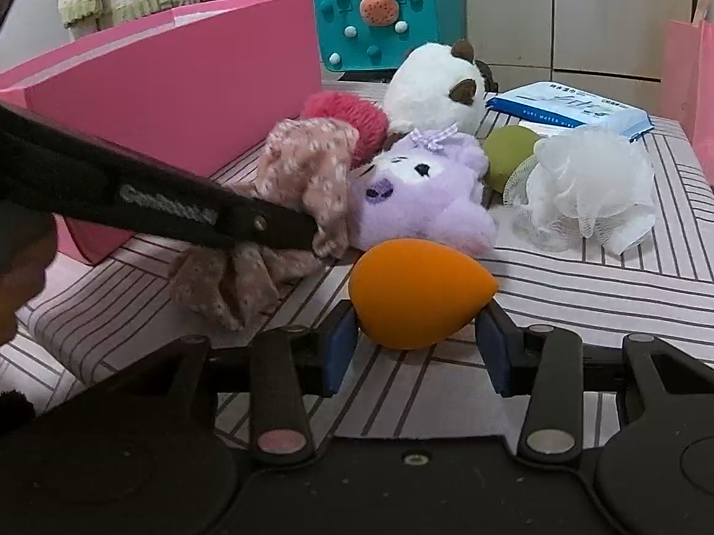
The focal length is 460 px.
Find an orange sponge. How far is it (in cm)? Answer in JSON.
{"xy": [413, 291], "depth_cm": 12.9}
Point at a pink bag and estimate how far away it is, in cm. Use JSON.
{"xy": [701, 56], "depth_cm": 54.5}
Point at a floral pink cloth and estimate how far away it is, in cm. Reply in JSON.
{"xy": [304, 161], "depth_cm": 17.7}
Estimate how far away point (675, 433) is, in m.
0.053
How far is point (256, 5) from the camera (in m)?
0.306
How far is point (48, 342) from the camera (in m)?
0.161
